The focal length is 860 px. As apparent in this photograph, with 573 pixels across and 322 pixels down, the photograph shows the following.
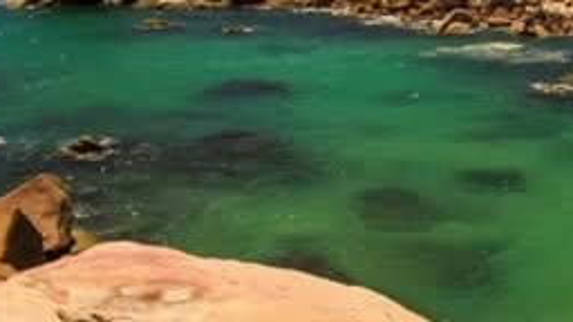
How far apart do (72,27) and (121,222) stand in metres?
38.1

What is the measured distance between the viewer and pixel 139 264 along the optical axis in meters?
9.84

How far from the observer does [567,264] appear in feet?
54.9

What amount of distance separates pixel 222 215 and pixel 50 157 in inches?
289

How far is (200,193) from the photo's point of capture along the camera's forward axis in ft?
70.8

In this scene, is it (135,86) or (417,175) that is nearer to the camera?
(417,175)

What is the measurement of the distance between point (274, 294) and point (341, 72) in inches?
1185

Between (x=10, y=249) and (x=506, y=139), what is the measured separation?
16.6 meters

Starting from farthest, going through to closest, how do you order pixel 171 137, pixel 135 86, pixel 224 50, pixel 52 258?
pixel 224 50 > pixel 135 86 > pixel 171 137 > pixel 52 258

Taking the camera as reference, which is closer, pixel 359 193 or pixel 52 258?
pixel 52 258

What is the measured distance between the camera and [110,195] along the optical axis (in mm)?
21451

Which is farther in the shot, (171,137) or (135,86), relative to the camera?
(135,86)

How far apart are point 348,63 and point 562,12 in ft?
64.0

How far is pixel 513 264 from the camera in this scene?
16728 millimetres

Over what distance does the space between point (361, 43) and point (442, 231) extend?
29.6 m

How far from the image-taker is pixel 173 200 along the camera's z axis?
21.0 metres

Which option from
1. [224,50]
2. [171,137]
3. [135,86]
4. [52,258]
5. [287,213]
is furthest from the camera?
[224,50]

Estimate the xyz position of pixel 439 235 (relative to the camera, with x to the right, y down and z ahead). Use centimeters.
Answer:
(333, 162, 1831)

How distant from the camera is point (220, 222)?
19.4 meters

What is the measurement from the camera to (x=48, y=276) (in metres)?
9.45

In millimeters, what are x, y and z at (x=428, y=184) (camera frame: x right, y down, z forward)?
(3702, 608, 22047)

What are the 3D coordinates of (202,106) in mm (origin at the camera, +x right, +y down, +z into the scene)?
(-3030, -1994, 32006)

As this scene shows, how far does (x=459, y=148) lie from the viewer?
25.6 metres
